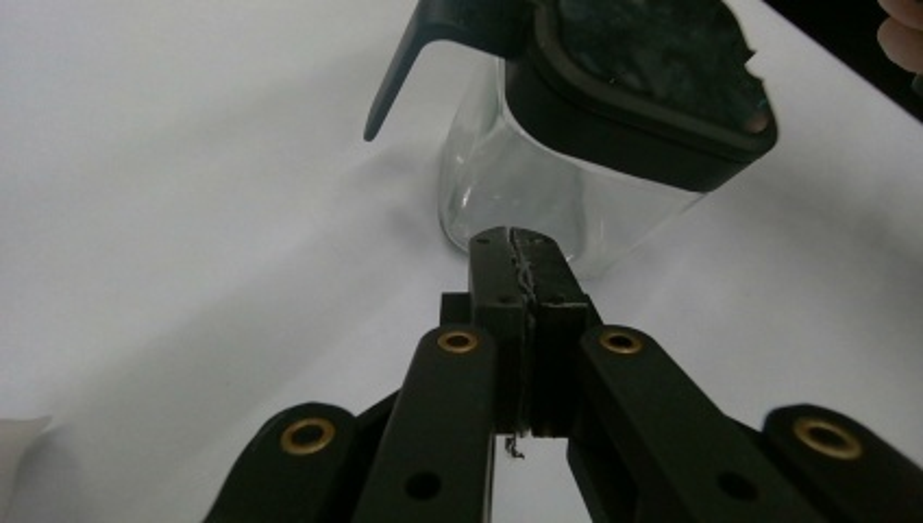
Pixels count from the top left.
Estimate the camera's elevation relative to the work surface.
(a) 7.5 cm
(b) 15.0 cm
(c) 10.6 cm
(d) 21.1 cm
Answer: (b) 15.0 cm
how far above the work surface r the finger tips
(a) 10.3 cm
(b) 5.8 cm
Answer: (b) 5.8 cm
